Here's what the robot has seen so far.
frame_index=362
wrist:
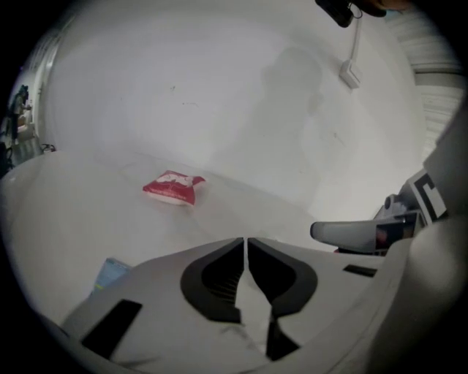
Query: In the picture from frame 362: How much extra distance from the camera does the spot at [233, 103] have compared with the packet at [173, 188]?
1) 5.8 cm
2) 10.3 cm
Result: 2) 10.3 cm
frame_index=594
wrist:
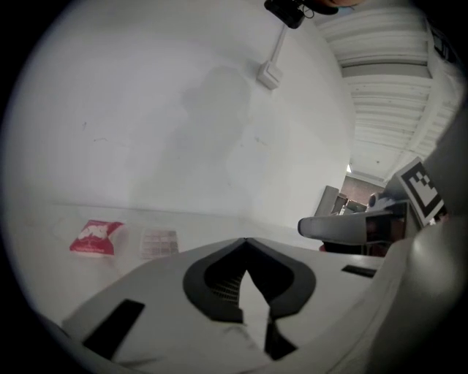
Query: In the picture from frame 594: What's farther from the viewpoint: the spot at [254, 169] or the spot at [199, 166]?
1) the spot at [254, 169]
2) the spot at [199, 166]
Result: 1) the spot at [254, 169]
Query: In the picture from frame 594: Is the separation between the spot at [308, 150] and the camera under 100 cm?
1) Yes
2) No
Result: 1) Yes
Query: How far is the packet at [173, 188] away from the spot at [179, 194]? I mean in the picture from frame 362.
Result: 1.4 cm.
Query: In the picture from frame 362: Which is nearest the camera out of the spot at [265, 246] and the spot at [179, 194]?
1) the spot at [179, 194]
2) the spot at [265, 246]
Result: 2) the spot at [265, 246]
